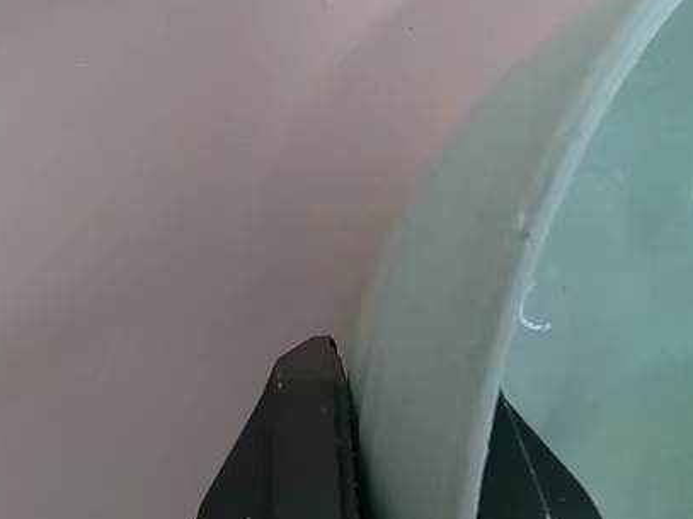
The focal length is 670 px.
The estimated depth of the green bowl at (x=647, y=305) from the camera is 13.0 centimeters.
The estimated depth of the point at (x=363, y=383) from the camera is 7.4 centimeters.
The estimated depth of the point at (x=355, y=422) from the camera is 7.4 centimeters.
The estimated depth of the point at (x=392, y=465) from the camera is 6.6 centimeters.
